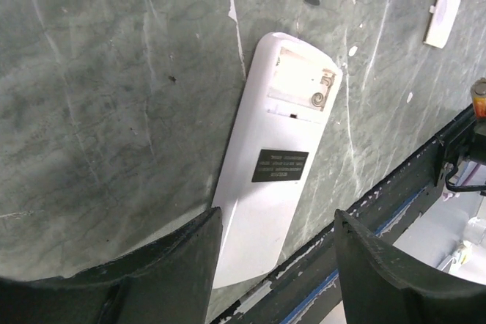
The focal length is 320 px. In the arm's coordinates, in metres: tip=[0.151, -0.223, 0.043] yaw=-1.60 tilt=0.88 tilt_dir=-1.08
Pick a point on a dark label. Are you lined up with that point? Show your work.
Dark label: pixel (281, 164)
Going straight down, the gripper lands at: (254, 201)
Gap right in the picture ~ 0.018 m
Gap up in the picture ~ 0.015 m
Picture right, in the arm's axes = (cos(yaw), sin(yaw)) = (cos(-1.60), sin(-1.60)) = (-0.029, -1.000)
Picture up, in the arm's axes = (-sin(yaw), cos(yaw)) = (1.000, -0.029)
Move = gap right * picture right + gap up * picture up = 0.018 * (-0.029, -1.000) + 0.015 * (1.000, -0.029) = (0.014, -0.018) m
New position = tip + move = (0.151, -0.223) + (0.014, -0.018) = (0.165, -0.241) m
Distance to move = sqrt(0.014**2 + (-0.018)**2) = 0.023 m
Lined up (within 0.02 m)? 0.023 >= 0.02, so no
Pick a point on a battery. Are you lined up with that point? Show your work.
Battery: pixel (484, 89)
Going straight down, the gripper lands at: (254, 201)
Gap right in the picture ~ 0.096 m
Gap up in the picture ~ 0.052 m
Picture right, in the arm's axes = (cos(yaw), sin(yaw)) = (cos(-1.60), sin(-1.60)) = (-0.029, -1.000)
Picture up, in the arm's axes = (-sin(yaw), cos(yaw)) = (1.000, -0.029)
Move = gap right * picture right + gap up * picture up = 0.096 * (-0.029, -1.000) + 0.052 * (1.000, -0.029) = (0.049, -0.098) m
New position = tip + move = (0.151, -0.223) + (0.049, -0.098) = (0.200, -0.321) m
Distance to move = sqrt(0.049**2 + (-0.098)**2) = 0.110 m
Lined up (within 0.02 m)? 0.110 >= 0.02, so no
